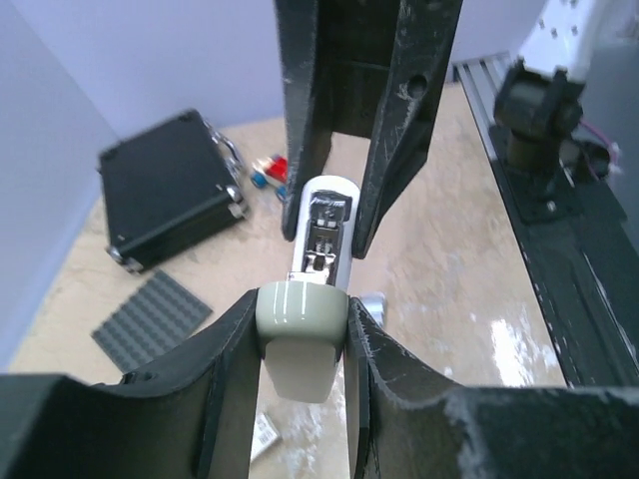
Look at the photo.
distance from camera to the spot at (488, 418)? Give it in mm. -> Somewhere near 32 millimetres.
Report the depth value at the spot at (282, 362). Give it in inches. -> Roughly 5 inches from the viewpoint.
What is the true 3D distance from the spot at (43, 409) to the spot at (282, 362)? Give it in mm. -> Close to 108 millimetres.
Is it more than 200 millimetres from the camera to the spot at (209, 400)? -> No.
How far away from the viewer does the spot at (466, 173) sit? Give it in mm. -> About 565 millimetres.
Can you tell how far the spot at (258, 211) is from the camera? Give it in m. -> The spot at (258, 211) sits about 0.62 metres away.
